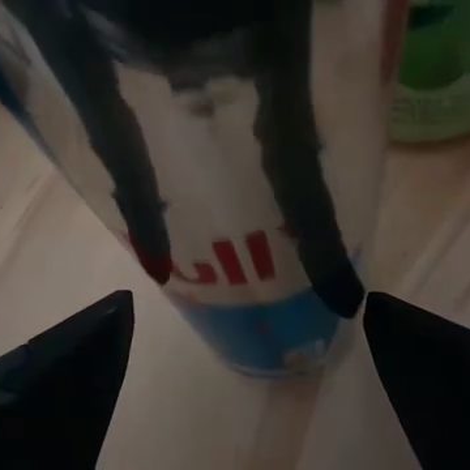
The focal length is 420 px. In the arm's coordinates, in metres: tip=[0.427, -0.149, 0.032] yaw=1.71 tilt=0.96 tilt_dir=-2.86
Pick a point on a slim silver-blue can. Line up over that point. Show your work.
Slim silver-blue can: at (225, 223)
Where the gripper would land: (253, 312)
Gap right in the picture ≈ 0.002 m
Gap up in the picture ≈ -0.007 m (measured in the arm's xy plane; from this camera angle, the point appears above the landing spot)
Picture right, in the arm's axes = (cos(yaw), sin(yaw)) = (cos(1.71), sin(1.71)) = (-0.139, 0.990)
Picture up, in the arm's axes = (-sin(yaw), cos(yaw)) = (-0.990, -0.139)
Move = gap right × picture right + gap up × picture up = 0.002 × (-0.139, 0.990) + (-0.007) × (-0.990, -0.139) = (0.007, 0.003) m
Goal = tip + move = (0.427, -0.149) + (0.007, 0.003) = (0.434, -0.146) m
Length of the move = √(0.007² + 0.003²) = 0.008 m
Already lined up (within 0.02 m)? 0.008 < 0.02, so yes
